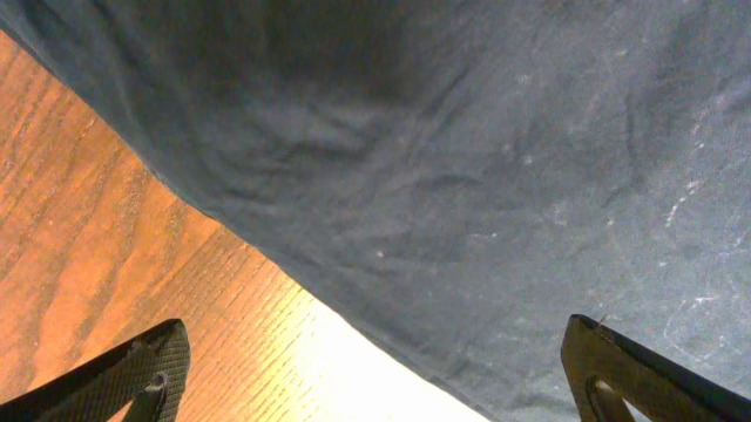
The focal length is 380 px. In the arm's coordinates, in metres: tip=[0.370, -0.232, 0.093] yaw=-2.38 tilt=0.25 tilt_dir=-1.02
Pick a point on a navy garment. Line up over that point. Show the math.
Navy garment: at (473, 156)
Going straight down, the gripper lands at: (362, 243)
Error right in the image ≈ 0.053 m
Error up in the image ≈ 0.044 m
Image right, in the arm's axes = (cos(yaw), sin(yaw)) = (cos(-2.38), sin(-2.38)) = (-0.724, -0.690)
Image up, in the arm's axes = (-sin(yaw), cos(yaw)) = (0.690, -0.724)
Move = error right × image right + error up × image up = 0.053 × (-0.724, -0.690) + 0.044 × (0.690, -0.724) = (-0.008, -0.068) m
Goal = tip + move = (0.370, -0.232) + (-0.008, -0.068) = (0.362, -0.300) m
Length of the move = √((-0.008)² + (-0.068)²) = 0.068 m
Lined up already (within 0.02 m)? 0.068 ≥ 0.02, so no
